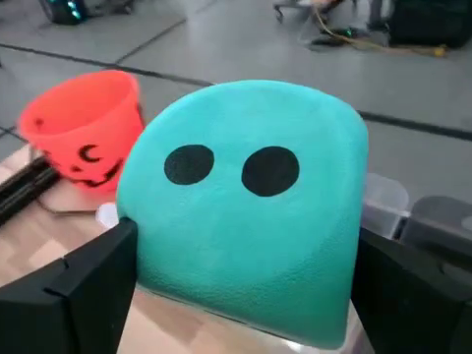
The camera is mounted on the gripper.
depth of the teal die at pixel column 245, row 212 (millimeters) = 89
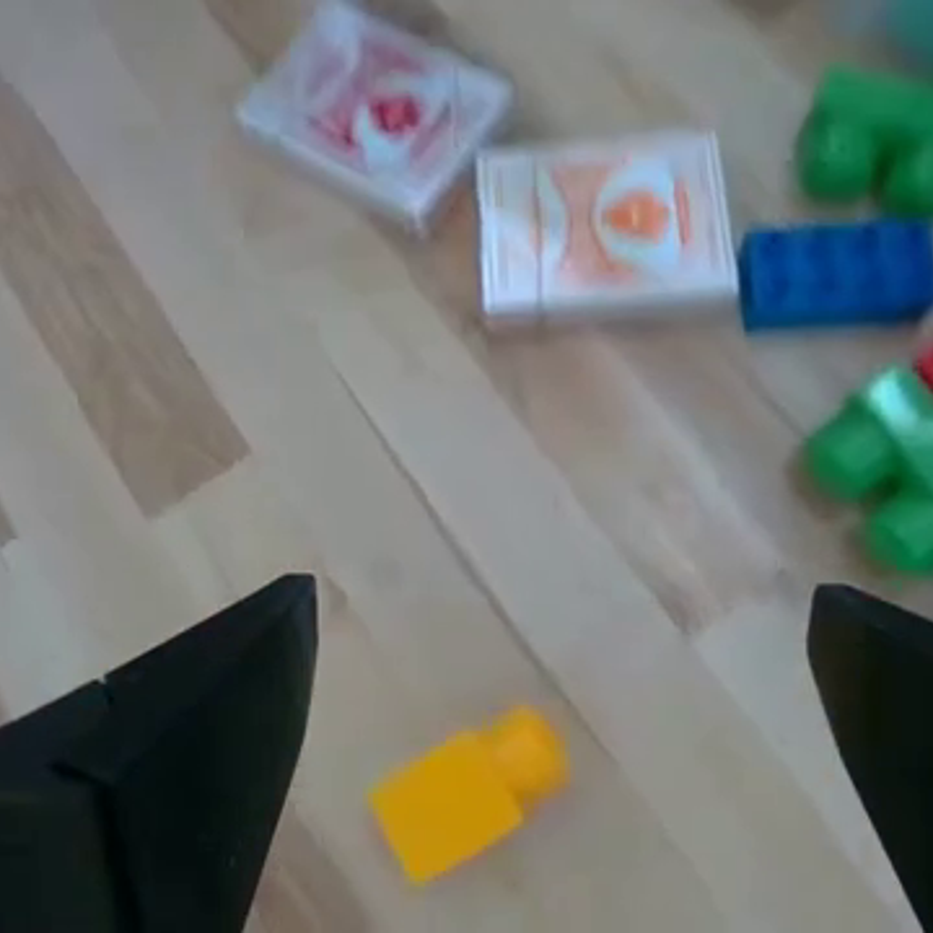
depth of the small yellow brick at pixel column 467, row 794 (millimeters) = 248
